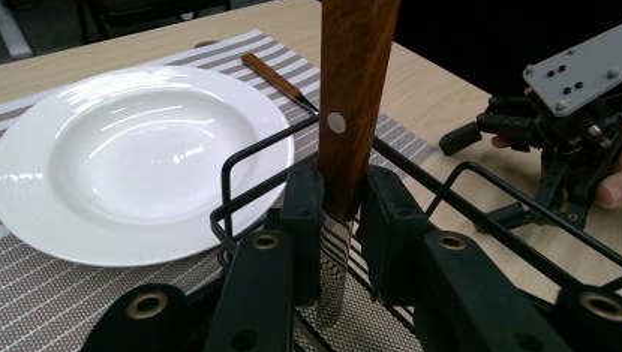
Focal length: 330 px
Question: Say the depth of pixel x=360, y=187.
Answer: 3.9 inches

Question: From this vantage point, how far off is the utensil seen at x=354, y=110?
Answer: 3.1 inches

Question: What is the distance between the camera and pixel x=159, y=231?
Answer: 8.5 inches

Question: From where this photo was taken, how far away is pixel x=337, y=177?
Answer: 3.8 inches

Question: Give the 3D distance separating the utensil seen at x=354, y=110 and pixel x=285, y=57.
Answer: 14.6 inches

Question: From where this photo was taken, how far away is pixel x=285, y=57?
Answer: 16.5 inches

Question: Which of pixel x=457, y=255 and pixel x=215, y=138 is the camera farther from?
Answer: Pixel x=215, y=138

